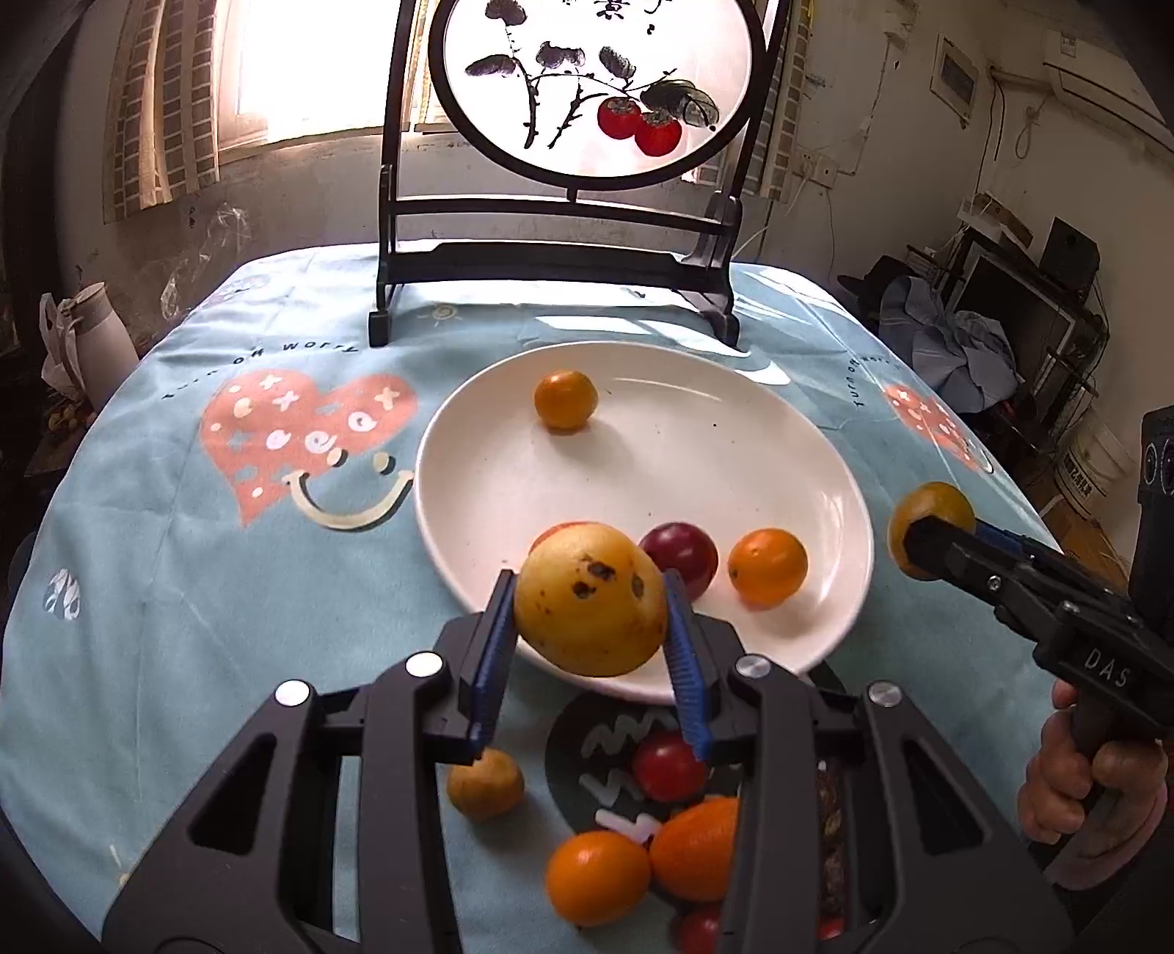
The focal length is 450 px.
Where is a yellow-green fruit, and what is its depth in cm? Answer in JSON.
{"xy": [588, 597], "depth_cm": 9.4}
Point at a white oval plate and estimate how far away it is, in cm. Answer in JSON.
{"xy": [682, 439], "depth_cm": 29.9}
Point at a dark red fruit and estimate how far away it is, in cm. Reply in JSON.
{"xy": [682, 548], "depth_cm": 18.9}
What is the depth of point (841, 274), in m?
1.166
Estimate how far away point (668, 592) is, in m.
0.111
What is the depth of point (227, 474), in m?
0.203
